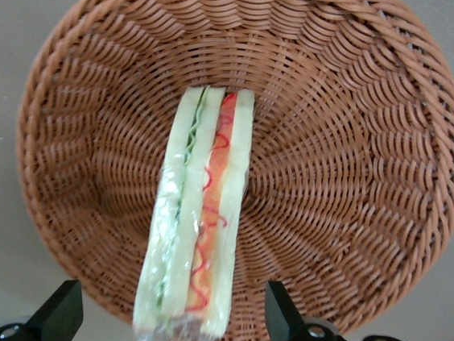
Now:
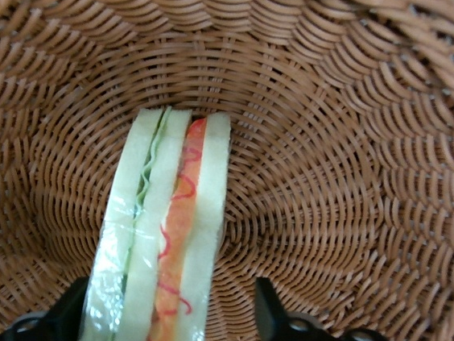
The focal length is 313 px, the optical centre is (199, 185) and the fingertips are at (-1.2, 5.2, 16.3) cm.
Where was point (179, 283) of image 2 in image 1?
[218, 206]
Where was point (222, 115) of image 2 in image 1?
[248, 91]
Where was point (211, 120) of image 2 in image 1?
[240, 94]
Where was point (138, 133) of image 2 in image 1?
[186, 103]
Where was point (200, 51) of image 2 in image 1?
[231, 44]
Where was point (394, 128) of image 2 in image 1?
[377, 100]
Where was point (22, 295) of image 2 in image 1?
[84, 239]
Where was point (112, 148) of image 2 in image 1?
[162, 119]
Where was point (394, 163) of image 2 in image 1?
[379, 129]
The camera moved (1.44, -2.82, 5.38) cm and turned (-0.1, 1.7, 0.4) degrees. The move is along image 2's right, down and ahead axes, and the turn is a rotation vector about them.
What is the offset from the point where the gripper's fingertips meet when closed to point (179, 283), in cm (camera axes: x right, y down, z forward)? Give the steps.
Match in image 1: (218, 206)
Lens distortion: small
Corrected for the turn = (218, 206) rotated by (0.1, -1.7, -0.4) degrees = (209, 205)
Parallax in y = 205 - 283 = -78 px
Pixels from centre = 205 - 185 = 20 px
Depth = (focal length * move down - pixels from centre * move ahead) / parallax = (313 * (-2.82) - 20 * 5.38) / (-78) = (-882.66 - 107.6) / (-78) = -990.26 / (-78) = 12.7 cm
Right of the camera = (x - centre x) * depth / focal length = (179 - 199) * 12.7 / 313 = -0.8 cm
Down from the camera = (y - centre y) * depth / focal length = (283 - 185) * 12.7 / 313 = 4.0 cm
From the fingertips = (right, down, depth) - fingertips = (-0.8, 4.0, 12.7) - (-1.2, 5.2, 16.3) = (0.4, -1.2, -3.6) cm
Between the fingers? no
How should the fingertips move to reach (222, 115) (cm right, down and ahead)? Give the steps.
Match in image 1: (248, 91)
Lens distortion: small
Corrected for the turn = (248, 91) rotated by (0.1, -1.7, -0.4) degrees = (238, 90)
Parallax in y = 90 - 115 = -25 px
Pixels from centre = 90 - 185 = -95 px
Depth = (focal length * move down - pixels from centre * move ahead) / parallax = (313 * (-2.82) - (-95) * 5.38) / (-25) = (-882.66 - (-511.1)) / (-25) = -371.56 / (-25) = 14.9 cm
Right of the camera = (x - centre x) * depth / focal length = (222 - 199) * 14.9 / 313 = 1.1 cm
Down from the camera = (y - centre y) * depth / focal length = (115 - 185) * 14.9 / 313 = -3.3 cm
From the fingertips = (right, down, depth) - fingertips = (1.1, -3.3, 14.9) - (-1.2, 5.2, 16.3) = (2.3, -8.5, -1.4) cm
Between the fingers? no
